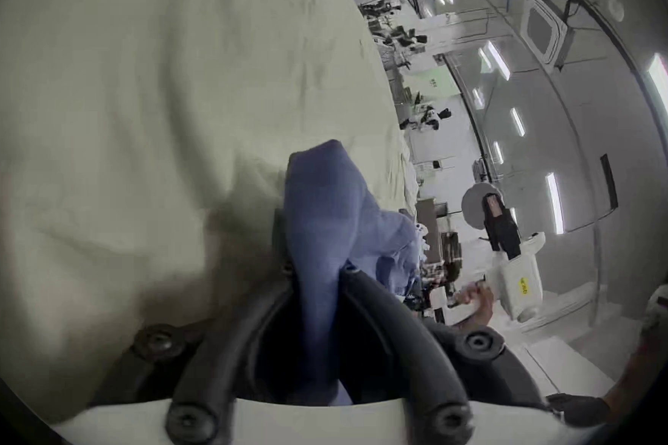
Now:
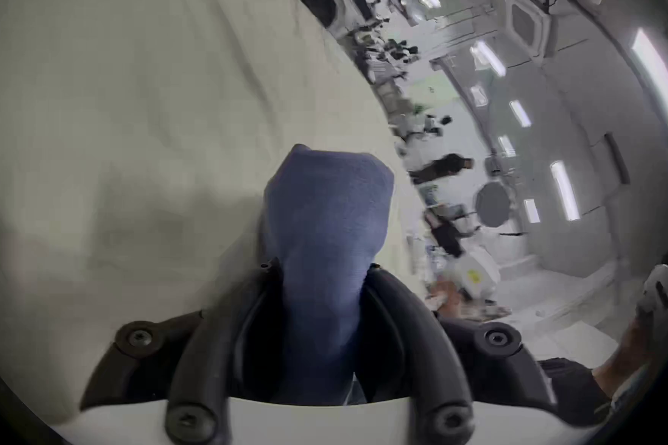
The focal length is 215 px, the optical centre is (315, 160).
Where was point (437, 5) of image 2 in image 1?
[451, 1]
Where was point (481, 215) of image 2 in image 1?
[466, 217]
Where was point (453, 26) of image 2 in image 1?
[464, 24]
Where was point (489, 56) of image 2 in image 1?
[497, 59]
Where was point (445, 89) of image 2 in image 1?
[447, 85]
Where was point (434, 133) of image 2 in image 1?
[431, 125]
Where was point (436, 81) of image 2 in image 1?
[440, 76]
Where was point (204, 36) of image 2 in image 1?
out of view
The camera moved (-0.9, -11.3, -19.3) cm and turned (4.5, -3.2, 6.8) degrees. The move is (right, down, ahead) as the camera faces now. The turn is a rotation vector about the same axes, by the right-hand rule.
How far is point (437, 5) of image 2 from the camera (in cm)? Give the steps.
Match in image 1: (451, 1)
Lens distortion: too large to triangulate
Estimated depth: about 549.9 cm
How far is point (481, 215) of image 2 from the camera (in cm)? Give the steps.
Match in image 1: (466, 217)
Lens distortion: too large to triangulate
Estimated depth: about 305.4 cm
